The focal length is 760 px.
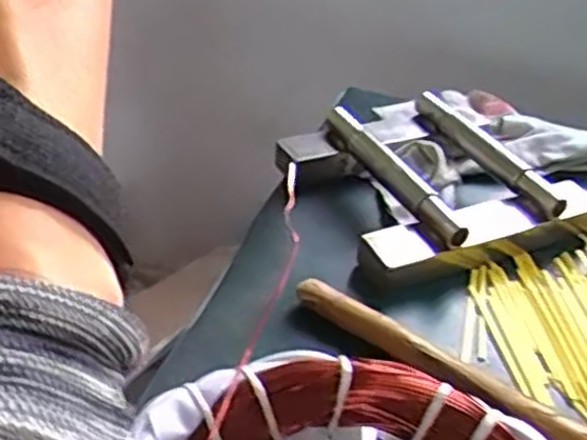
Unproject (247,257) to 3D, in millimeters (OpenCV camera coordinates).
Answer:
(-37, 30, 620)

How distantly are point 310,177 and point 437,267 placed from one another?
0.153 m

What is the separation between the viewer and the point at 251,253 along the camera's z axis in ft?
2.017

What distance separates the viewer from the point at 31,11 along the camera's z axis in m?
0.206

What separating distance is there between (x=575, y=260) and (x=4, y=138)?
1.606 ft

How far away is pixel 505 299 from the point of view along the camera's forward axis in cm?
53.3

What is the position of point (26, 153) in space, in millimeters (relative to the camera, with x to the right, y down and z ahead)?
(-61, -15, 176)

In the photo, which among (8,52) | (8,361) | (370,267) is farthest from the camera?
(370,267)

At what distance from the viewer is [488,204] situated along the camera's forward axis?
1.963 feet

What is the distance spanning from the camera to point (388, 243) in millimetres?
560

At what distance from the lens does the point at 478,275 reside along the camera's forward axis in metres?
0.555

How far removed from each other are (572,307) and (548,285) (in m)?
0.026

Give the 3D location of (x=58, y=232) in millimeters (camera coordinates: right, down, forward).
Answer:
(-55, 3, 179)

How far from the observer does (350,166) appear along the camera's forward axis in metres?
0.620

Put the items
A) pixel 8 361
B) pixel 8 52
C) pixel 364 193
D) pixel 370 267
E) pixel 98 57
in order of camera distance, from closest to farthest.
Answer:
pixel 8 361, pixel 8 52, pixel 98 57, pixel 370 267, pixel 364 193

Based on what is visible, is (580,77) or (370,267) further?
(580,77)

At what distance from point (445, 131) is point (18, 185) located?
52.4 centimetres

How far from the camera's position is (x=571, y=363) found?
0.486 m

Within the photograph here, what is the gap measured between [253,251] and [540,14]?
41.3 centimetres

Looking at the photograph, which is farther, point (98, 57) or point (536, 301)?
point (536, 301)

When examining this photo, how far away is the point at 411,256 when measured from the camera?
1.798 ft

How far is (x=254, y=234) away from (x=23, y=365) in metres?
0.455

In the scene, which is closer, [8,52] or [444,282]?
[8,52]
